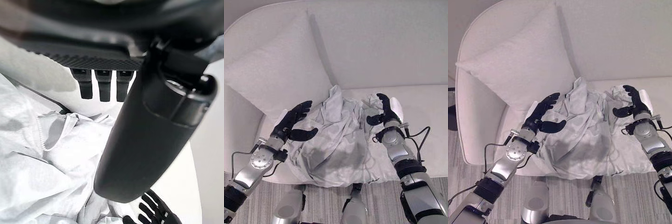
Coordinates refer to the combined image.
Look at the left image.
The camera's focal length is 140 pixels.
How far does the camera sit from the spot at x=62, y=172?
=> 24.7 cm.
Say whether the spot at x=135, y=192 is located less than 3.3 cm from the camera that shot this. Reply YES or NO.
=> NO.
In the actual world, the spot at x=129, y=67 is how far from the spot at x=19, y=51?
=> ~20.9 cm
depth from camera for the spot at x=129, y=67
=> Close to 7.3 cm.
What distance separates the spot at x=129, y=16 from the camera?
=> Roughly 4.3 cm from the viewpoint.
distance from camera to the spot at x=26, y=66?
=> It's 23.0 cm away.
